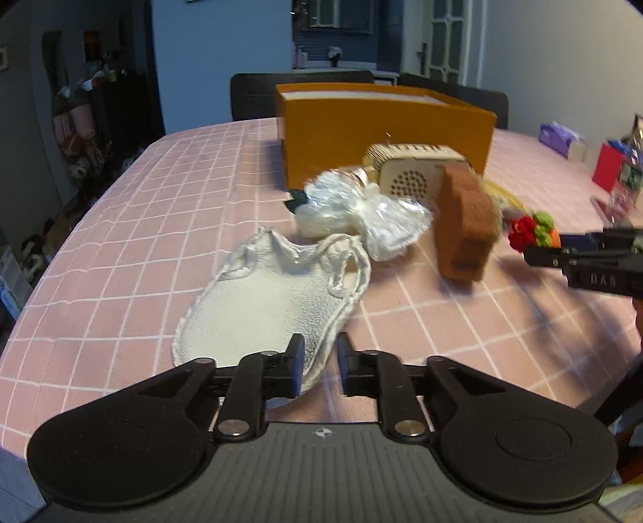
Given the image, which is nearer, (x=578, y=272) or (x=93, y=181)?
(x=578, y=272)

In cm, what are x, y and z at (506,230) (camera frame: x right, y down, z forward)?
(21.9, -4.9, 31.0)

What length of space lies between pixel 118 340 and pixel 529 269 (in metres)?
0.381

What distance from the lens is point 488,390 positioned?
0.075 meters

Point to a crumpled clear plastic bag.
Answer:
[361, 213]

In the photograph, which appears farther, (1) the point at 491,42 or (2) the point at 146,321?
(1) the point at 491,42

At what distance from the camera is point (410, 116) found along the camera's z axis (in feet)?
1.044

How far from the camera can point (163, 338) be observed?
0.194m

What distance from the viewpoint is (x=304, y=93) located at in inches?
18.02

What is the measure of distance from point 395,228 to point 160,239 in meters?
0.241

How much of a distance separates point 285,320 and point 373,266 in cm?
10.3

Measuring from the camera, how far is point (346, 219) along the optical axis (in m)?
0.237

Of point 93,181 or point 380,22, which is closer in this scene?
point 380,22

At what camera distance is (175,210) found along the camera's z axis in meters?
0.336

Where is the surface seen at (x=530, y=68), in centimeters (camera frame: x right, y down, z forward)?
(81.8, -80.5, 76.8)

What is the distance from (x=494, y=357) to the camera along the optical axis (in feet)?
0.607

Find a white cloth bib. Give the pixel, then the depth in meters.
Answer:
[273,297], 0.204 meters

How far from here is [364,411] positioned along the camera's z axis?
6.37 inches

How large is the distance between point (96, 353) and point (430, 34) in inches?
91.20
